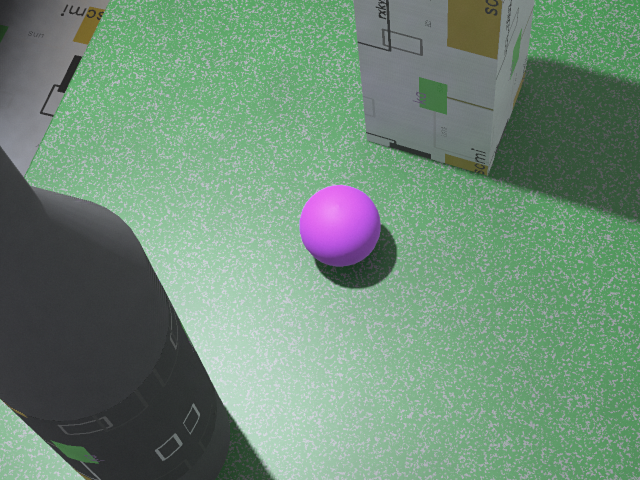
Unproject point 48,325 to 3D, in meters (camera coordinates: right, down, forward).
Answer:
(-0.090, 0.028, 0.375)

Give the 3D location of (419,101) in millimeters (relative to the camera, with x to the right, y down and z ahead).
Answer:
(51, -72, 585)

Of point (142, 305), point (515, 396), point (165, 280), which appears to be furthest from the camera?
point (165, 280)

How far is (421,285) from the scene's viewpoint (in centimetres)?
59.9

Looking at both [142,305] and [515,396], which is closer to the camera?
[142,305]

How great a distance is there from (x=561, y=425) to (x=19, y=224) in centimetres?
31.4

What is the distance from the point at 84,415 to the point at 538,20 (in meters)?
0.382

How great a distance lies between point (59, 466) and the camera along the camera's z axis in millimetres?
572

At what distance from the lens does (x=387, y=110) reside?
0.605 meters

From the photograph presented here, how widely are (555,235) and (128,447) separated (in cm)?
26.3

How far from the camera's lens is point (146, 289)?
404mm

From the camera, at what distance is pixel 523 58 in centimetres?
61.8

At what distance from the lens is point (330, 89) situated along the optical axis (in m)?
0.660

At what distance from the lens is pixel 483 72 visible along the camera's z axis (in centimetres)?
54.1

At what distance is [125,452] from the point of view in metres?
0.467

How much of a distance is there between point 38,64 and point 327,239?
123.7 centimetres

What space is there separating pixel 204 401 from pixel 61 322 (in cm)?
14.2

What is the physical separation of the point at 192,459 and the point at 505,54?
24.2 centimetres

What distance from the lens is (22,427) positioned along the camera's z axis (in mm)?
583

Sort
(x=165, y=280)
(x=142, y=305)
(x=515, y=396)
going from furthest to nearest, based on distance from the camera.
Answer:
1. (x=165, y=280)
2. (x=515, y=396)
3. (x=142, y=305)

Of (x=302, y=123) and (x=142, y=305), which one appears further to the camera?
(x=302, y=123)

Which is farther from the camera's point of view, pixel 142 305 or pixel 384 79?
pixel 384 79

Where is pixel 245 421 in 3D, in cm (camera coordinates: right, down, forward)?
(-3.8, 9.2, 57.4)
